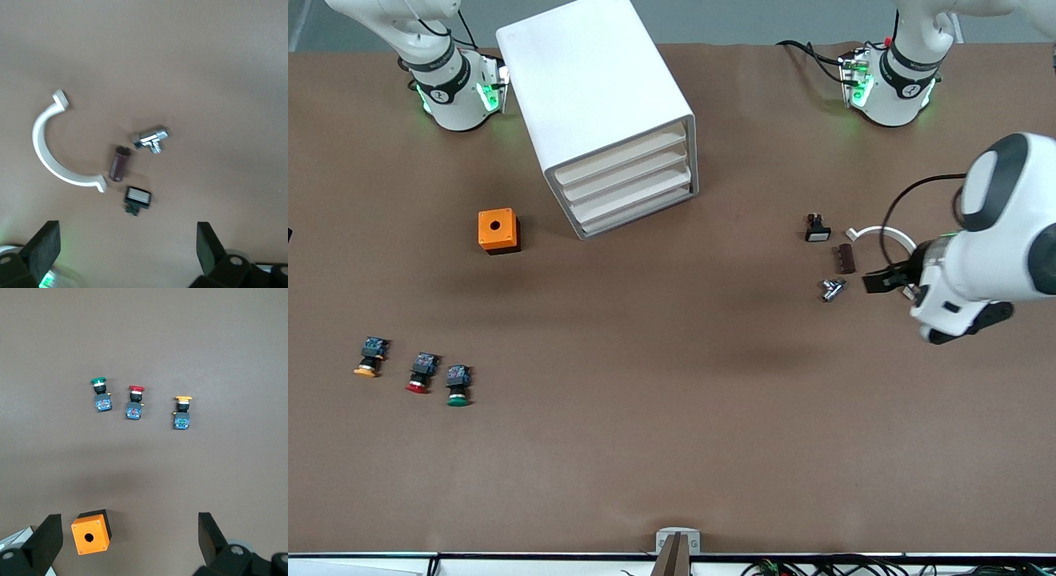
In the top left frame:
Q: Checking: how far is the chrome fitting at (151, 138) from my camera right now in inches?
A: 15.1
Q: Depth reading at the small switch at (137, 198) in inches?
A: 17.3
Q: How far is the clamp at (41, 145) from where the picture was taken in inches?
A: 16.6
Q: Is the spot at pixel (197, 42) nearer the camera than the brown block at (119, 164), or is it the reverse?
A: spot at pixel (197, 42)
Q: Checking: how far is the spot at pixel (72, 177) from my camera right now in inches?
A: 17.6
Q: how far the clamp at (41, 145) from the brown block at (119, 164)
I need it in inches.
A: 5.8
